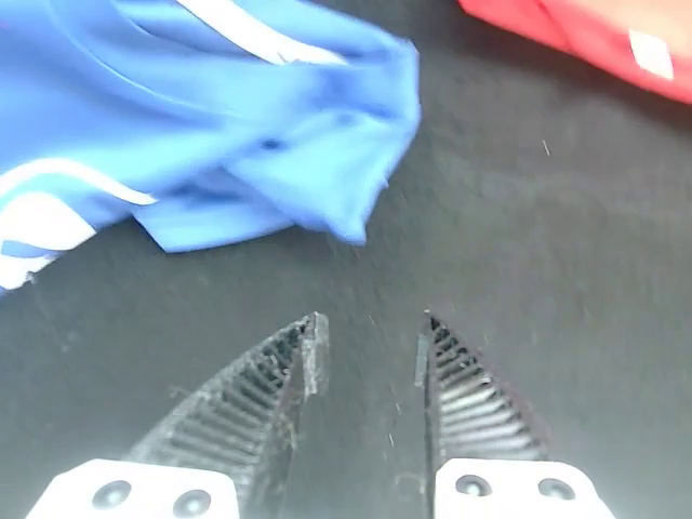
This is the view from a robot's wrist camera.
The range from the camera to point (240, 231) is 224 millimetres.
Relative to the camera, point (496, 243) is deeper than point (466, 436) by 143 millimetres.
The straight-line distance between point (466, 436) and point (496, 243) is 156 millimetres.
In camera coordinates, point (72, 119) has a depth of 201 millimetres.
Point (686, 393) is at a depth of 243 millimetres.
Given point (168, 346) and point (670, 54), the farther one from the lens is point (168, 346).
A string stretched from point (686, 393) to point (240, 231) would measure 232 millimetres.
